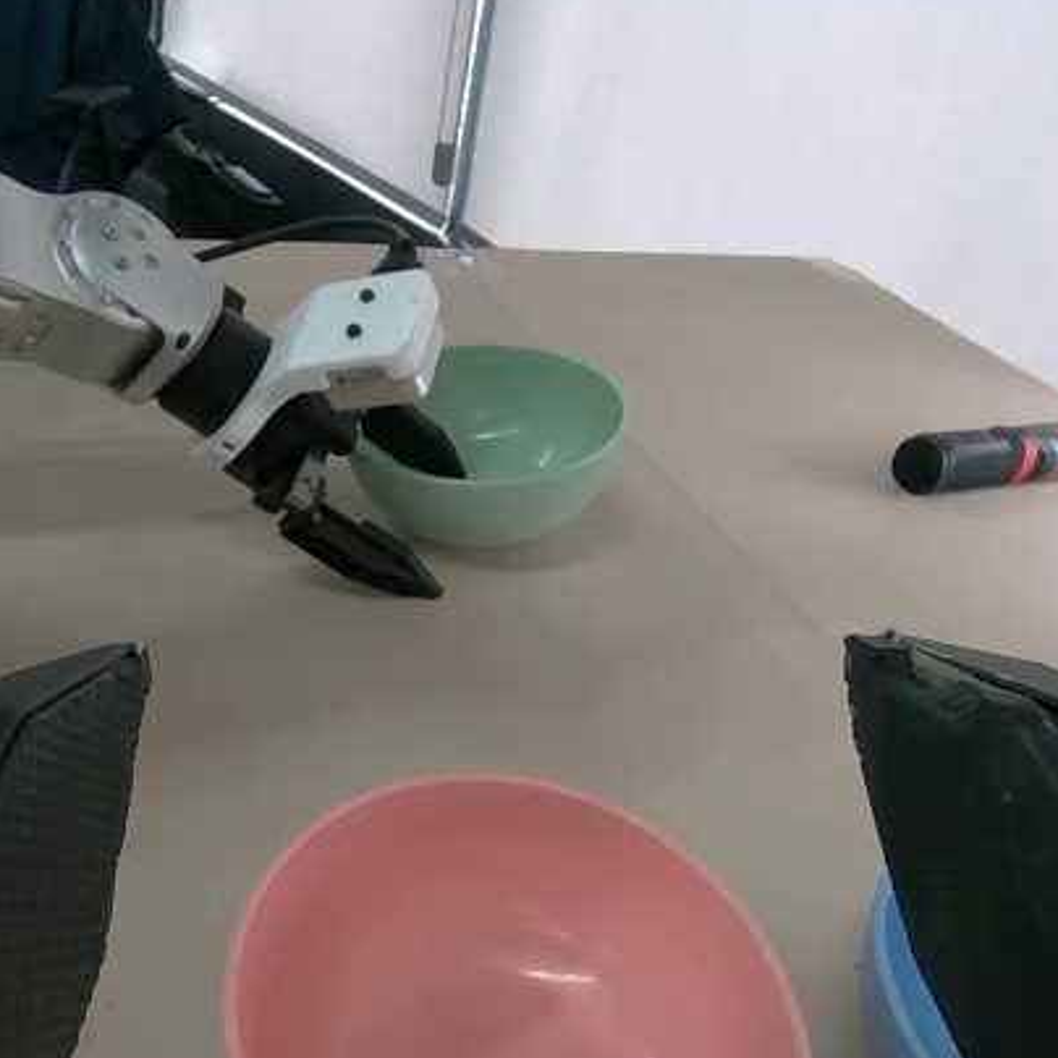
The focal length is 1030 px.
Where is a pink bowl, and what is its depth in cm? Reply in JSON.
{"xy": [493, 985], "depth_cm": 28.8}
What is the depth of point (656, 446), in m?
0.574
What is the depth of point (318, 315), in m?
0.384
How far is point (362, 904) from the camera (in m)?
0.289
